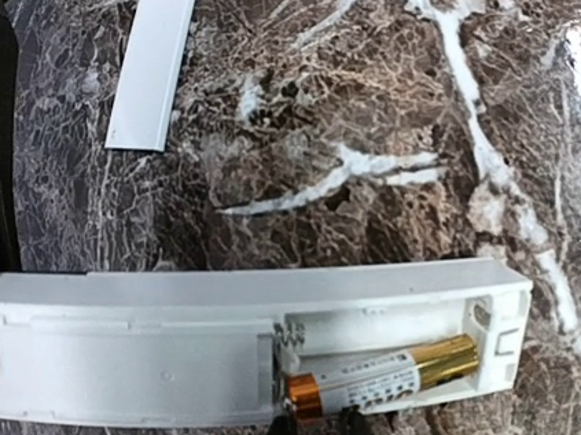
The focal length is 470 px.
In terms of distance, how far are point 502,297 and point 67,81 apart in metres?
0.193

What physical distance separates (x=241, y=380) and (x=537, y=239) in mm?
88

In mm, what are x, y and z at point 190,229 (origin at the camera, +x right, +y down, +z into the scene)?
(-34, 4, 159)

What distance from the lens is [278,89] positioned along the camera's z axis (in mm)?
153

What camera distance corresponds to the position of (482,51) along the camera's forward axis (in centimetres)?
12.9

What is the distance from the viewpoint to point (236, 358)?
0.293ft

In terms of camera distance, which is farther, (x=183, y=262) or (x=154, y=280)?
(x=183, y=262)

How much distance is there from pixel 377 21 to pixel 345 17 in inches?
0.44

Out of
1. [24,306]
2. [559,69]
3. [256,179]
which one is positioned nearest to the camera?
[24,306]

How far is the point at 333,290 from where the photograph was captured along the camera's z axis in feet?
0.325

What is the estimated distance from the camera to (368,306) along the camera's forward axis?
97 millimetres

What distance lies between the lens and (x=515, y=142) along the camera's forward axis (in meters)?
0.124

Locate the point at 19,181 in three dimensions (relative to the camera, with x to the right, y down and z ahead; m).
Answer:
(-0.128, -0.015, 0.197)

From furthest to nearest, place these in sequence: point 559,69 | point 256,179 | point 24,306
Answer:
point 256,179, point 559,69, point 24,306

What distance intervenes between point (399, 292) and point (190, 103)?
0.347 ft

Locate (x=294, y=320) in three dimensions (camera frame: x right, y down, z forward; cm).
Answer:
(0.1, 2.1, 9.6)

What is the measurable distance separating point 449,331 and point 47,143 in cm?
18.1

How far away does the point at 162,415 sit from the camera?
89 mm

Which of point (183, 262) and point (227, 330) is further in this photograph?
point (183, 262)

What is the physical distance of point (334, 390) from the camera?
94mm

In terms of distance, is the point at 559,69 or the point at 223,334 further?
the point at 559,69

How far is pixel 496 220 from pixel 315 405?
72 millimetres

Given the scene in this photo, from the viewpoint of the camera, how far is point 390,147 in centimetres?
13.7
